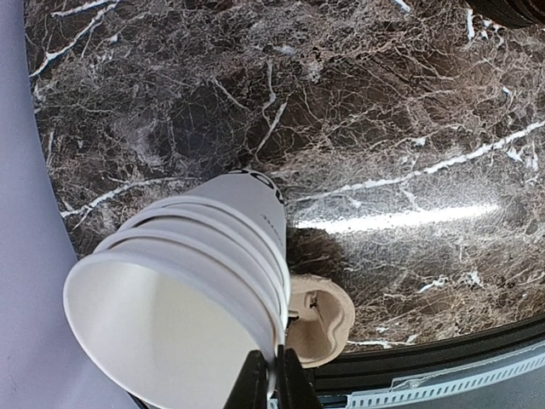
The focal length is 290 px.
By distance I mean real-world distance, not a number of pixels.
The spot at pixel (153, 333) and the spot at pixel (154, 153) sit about 6in from each other.
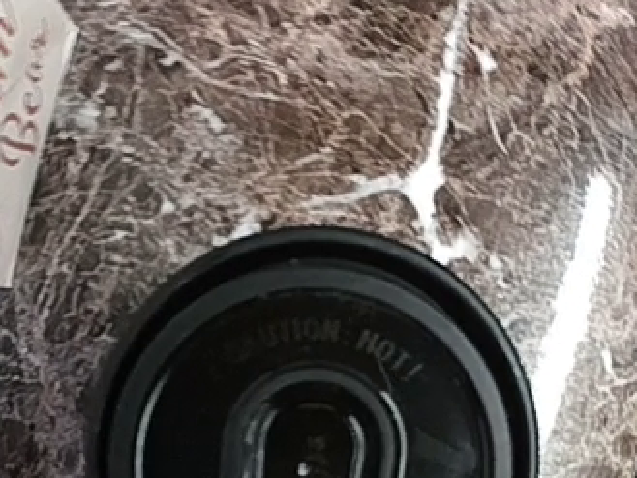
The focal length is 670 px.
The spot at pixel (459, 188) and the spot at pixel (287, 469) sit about 6in from each other.
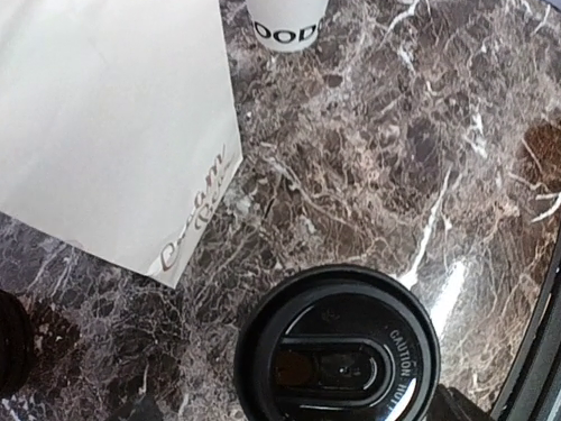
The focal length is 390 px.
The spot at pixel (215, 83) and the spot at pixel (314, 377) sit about 5in from each other.
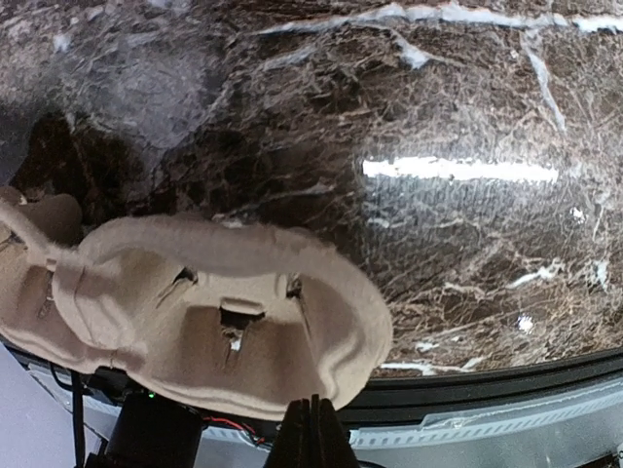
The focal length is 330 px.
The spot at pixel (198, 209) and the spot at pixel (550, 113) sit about 5in from each other.
